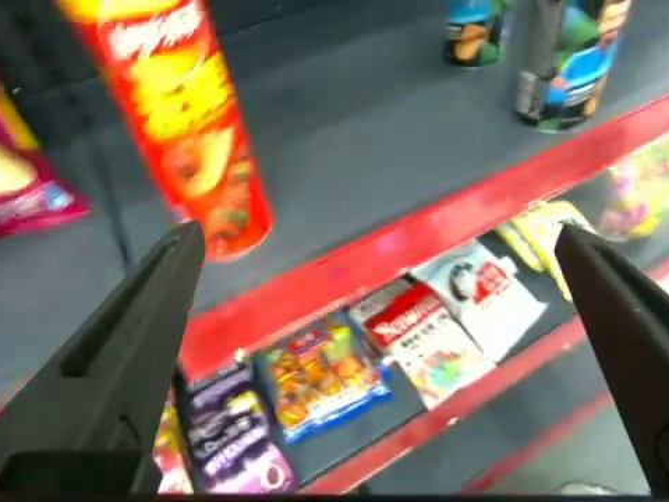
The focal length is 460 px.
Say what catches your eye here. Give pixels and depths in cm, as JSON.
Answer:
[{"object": "red can", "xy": [176, 113], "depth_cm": 24.0}]

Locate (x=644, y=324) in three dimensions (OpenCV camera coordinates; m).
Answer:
(0.060, 0.014, 0.085)

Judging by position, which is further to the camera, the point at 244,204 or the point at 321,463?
the point at 321,463

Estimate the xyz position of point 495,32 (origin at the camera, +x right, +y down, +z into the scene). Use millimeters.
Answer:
(159, -215, 442)

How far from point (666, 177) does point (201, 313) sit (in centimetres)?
83.7

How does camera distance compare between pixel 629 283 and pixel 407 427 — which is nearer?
pixel 629 283

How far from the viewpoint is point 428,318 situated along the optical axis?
0.699 metres

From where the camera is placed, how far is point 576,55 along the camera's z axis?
338 mm

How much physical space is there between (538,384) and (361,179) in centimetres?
91.6

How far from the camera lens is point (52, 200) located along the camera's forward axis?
37.4 centimetres

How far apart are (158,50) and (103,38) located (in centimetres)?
2.3

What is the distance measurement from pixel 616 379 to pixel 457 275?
2.159 ft

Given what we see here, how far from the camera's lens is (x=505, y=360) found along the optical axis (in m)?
0.681

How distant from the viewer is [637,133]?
0.371m

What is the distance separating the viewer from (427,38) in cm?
51.6

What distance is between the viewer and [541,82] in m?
0.363

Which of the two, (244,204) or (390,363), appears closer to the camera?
(244,204)

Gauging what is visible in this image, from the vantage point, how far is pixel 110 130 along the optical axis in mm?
479
